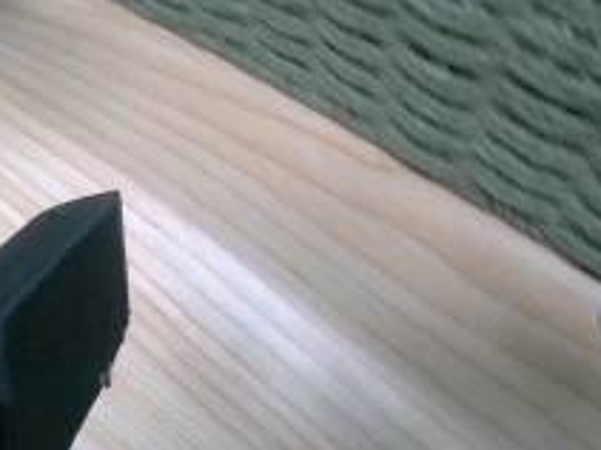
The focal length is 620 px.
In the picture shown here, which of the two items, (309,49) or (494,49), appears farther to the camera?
(309,49)

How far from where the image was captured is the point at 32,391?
0.067 meters

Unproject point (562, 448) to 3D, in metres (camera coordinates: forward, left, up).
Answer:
(0.136, -0.057, -0.049)

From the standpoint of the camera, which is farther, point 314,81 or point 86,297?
point 314,81

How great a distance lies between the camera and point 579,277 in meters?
0.158

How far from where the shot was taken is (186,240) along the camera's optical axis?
16.9cm

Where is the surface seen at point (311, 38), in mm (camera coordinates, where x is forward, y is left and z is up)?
(167, -3, 51)

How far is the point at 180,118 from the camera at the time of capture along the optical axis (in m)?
0.194

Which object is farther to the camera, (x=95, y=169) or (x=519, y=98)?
(x=95, y=169)

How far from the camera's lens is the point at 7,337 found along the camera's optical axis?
62 mm

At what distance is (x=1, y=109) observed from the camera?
19.9cm

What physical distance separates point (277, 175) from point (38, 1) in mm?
126

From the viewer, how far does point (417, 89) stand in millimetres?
153

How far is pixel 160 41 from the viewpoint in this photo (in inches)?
8.46

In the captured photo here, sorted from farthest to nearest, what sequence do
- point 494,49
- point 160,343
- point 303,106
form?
point 303,106, point 160,343, point 494,49

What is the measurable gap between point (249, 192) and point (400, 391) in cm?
6.9

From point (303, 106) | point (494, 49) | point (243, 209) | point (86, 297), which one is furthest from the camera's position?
point (303, 106)

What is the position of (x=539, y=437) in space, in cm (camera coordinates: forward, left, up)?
(13.7, -5.3, -4.7)

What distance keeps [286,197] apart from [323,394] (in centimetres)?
5.7

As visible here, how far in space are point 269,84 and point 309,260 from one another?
0.065m

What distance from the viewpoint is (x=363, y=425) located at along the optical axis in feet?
0.460

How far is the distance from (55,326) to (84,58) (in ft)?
0.534

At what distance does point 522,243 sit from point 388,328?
0.145 ft
